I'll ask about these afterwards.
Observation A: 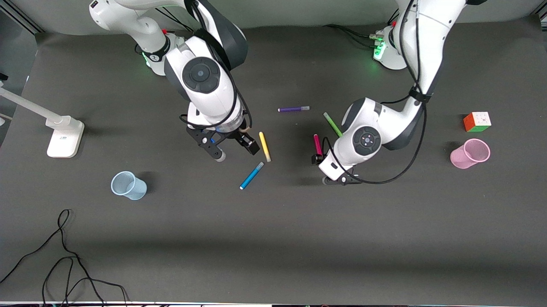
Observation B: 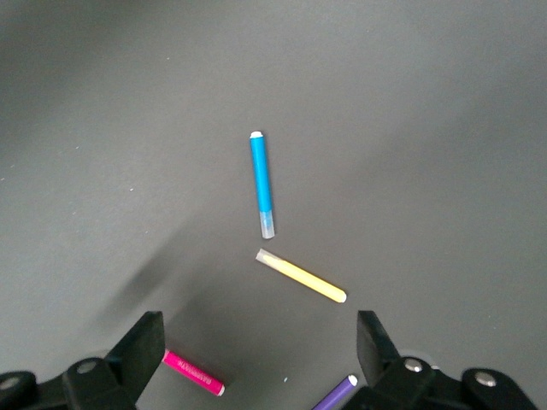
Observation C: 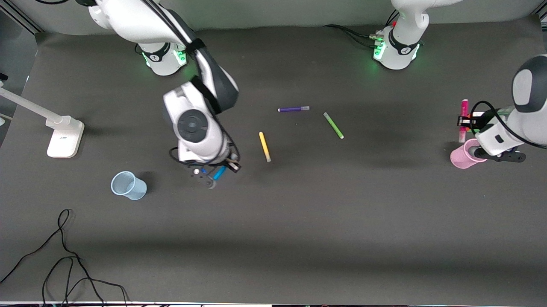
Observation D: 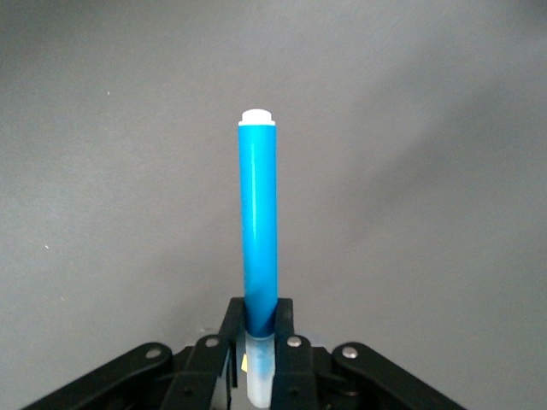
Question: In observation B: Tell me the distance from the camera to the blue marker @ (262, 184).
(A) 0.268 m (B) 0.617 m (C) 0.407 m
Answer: C

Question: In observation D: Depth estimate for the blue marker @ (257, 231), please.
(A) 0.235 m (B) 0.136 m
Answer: B

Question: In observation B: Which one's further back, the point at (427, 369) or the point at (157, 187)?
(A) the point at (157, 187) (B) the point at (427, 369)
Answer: A

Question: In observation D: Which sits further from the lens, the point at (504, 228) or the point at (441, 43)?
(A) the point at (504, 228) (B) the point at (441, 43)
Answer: A

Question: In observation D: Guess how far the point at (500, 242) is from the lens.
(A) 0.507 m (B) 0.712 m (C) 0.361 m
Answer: C

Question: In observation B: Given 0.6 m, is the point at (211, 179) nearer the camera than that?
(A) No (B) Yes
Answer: B

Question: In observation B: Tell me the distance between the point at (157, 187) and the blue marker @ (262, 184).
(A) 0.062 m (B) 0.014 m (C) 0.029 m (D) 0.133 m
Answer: D

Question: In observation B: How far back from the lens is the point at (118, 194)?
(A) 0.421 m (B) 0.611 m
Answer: A

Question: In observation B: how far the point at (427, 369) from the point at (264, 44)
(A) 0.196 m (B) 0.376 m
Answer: B

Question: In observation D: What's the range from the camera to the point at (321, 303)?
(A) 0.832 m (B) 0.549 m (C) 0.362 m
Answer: C

